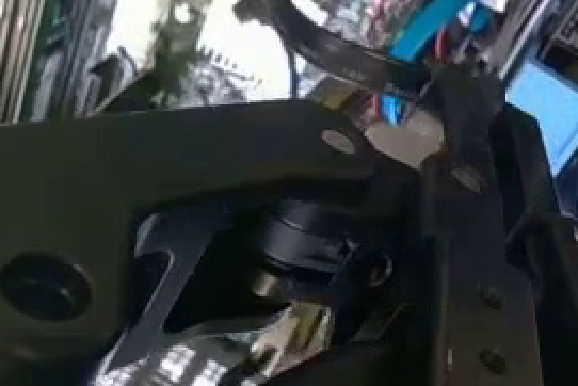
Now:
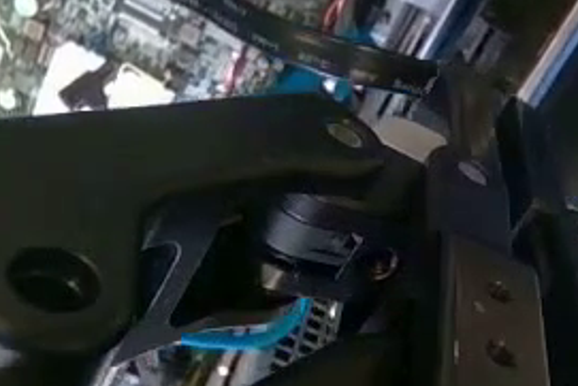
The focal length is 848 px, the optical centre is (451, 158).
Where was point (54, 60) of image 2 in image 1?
out of view
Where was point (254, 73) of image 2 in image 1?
out of view
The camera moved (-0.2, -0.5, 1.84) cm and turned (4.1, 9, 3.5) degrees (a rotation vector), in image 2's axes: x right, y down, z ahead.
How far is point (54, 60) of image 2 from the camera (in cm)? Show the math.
Same point in image 1: out of view, so can't triangulate
Depth by eye: about 31.1 cm
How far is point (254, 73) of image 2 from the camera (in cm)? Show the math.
Same point in image 1: out of view, so can't triangulate
Depth by eye: about 31.3 cm
